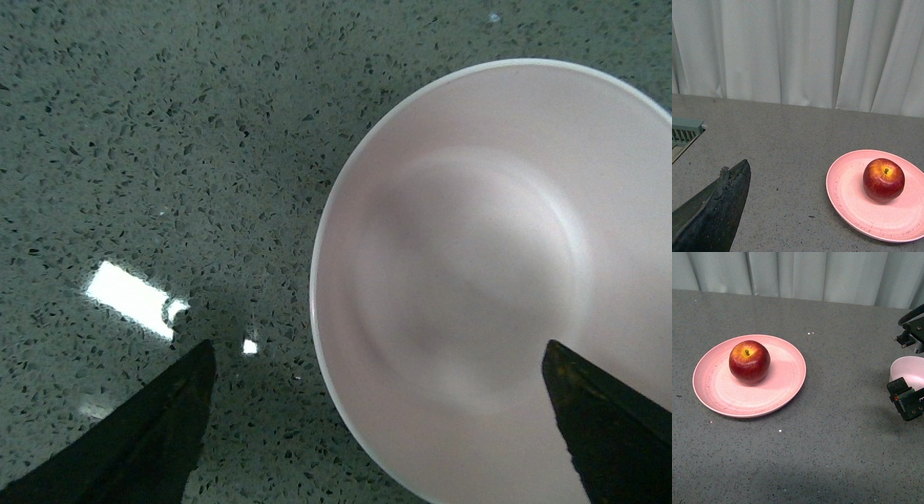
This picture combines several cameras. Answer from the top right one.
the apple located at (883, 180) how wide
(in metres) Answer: About 0.078 metres
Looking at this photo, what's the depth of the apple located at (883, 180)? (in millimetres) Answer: About 381 millimetres
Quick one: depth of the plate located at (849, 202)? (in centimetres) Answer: About 41.3 centimetres
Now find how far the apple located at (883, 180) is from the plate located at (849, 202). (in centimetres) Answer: About 8.4 centimetres
